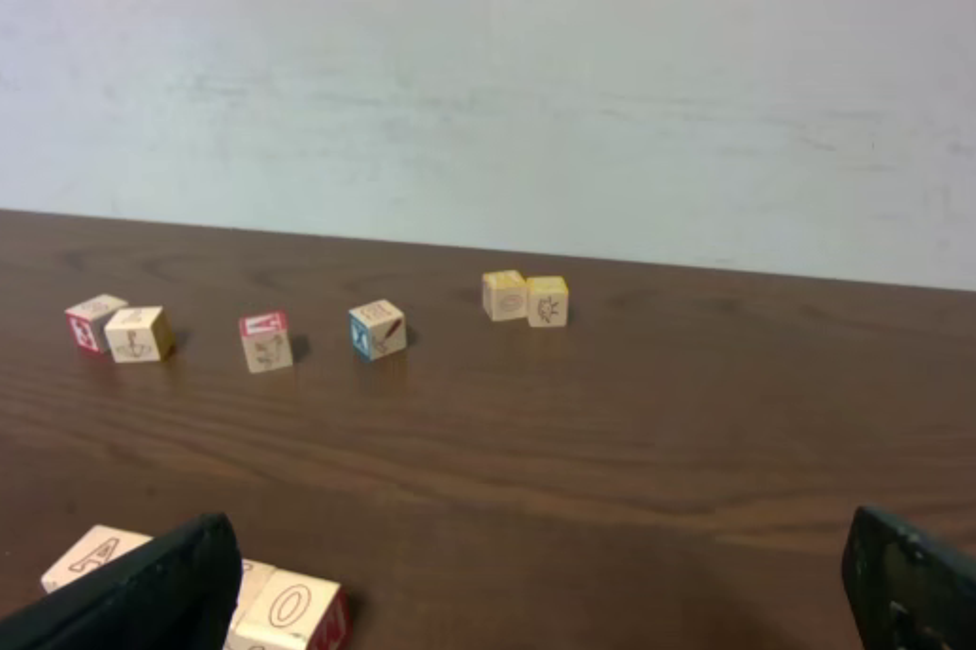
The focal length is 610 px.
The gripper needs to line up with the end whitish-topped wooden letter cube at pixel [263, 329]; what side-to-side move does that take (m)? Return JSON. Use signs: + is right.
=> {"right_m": -0.182}
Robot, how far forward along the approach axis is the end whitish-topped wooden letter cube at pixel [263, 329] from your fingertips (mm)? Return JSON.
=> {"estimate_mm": 306}
